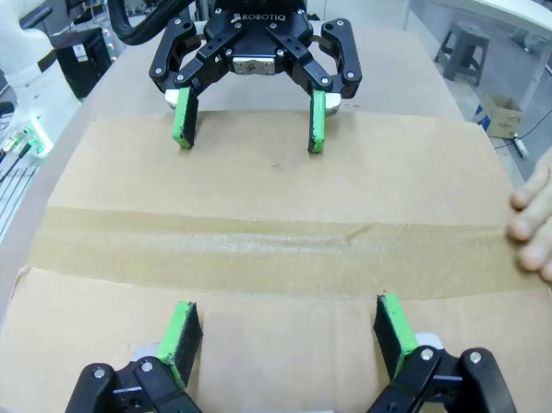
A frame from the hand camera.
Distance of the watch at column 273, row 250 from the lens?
I can't spot any watch.
If I'm looking through this camera, how far away is the tape at column 272, row 252?
That's 18.3cm.
How far away does the point at column 510, row 383 sit from the point where this was shot?
Approximately 12.5cm.
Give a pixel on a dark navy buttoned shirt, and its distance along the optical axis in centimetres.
I can't find the dark navy buttoned shirt in this picture.
